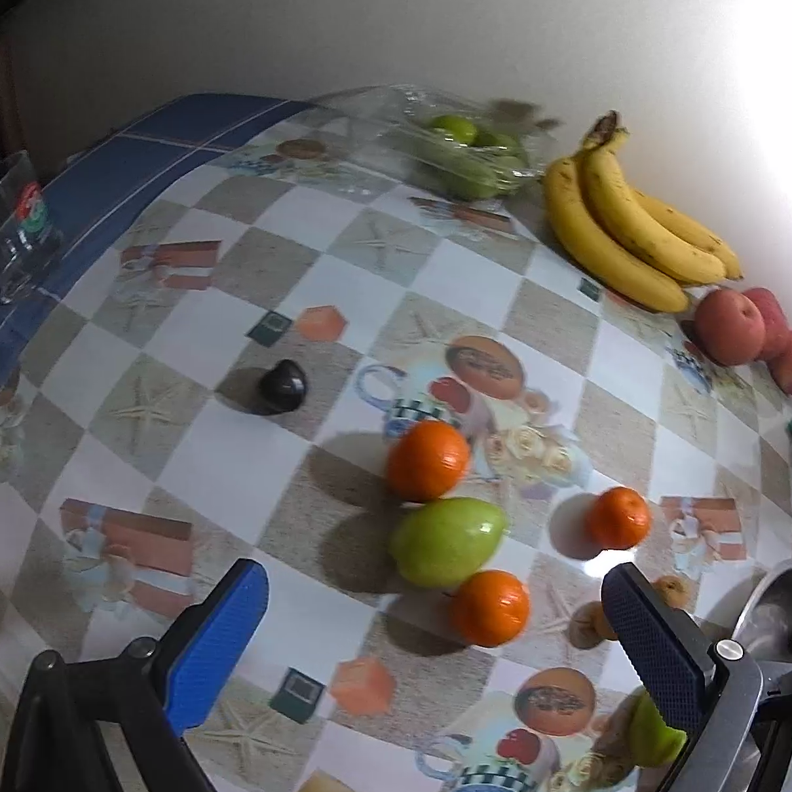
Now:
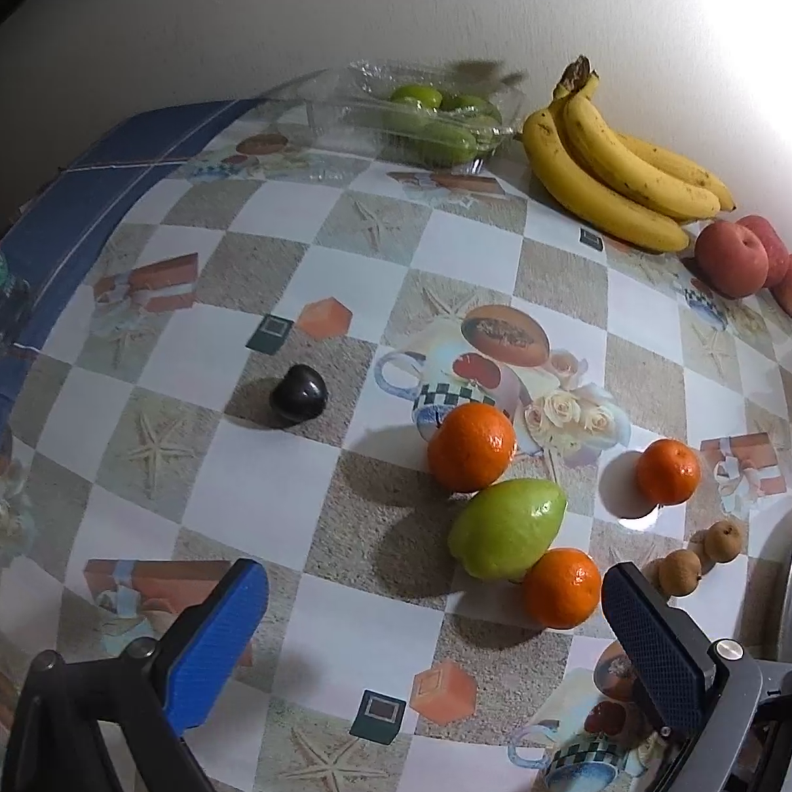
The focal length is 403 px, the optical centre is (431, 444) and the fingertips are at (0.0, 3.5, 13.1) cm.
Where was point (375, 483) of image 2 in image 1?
[336, 479]
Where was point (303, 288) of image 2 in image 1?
[308, 292]
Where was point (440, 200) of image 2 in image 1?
[451, 231]
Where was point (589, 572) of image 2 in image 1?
[519, 597]
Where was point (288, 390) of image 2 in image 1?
[274, 381]
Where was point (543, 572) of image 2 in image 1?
[473, 589]
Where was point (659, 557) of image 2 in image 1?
[597, 599]
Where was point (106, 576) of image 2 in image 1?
[79, 516]
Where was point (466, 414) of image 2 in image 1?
[425, 429]
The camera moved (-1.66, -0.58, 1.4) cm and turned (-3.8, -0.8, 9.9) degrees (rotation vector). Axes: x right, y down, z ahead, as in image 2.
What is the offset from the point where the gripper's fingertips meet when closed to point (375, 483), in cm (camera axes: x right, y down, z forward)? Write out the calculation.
Same point in image 1: (336, 479)
Lens distortion: small
Without the rotation = (336, 479) rotated by (3.8, 0.8, -9.9) degrees = (347, 467)
Shift in x = 347 - 375 = -28 px
Pixels from centre = 347 - 431 = -84 px
Depth = (focal length * move right - pixels from centre * move ahead) / shift = (403 * (-1.66) - (-84) * 1.4) / (-28) = (-668.98 - (-117.6)) / (-28) = -551.38 / (-28) = 19.7 cm
Right of the camera = (x - centre x) * depth / focal length = (375 - 431) * 19.7 / 403 = -2.7 cm
Down from the camera = (y - centre y) * depth / focal length = (483 - 444) * 19.7 / 403 = 1.9 cm
From the fingertips = (right, down, depth) - fingertips = (-2.7, 1.9, 19.7) - (0.0, 3.5, 13.1) = (-2.7, -1.6, 6.6) cm
Would the fingertips close on that exact spot? no
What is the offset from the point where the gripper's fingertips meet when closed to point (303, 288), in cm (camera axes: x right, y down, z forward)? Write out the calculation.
Same point in image 1: (308, 292)
Lens distortion: too large to triangulate
Estimated depth ≈ 21.8 cm
Right of the camera ≈ -7.6 cm
Down from the camera ≈ -9.3 cm
From the fingertips = (right, down, depth) - fingertips = (-7.6, -9.3, 21.8) - (0.0, 3.5, 13.1) = (-7.6, -12.8, 8.7) cm
Would the fingertips close on that exact spot? no
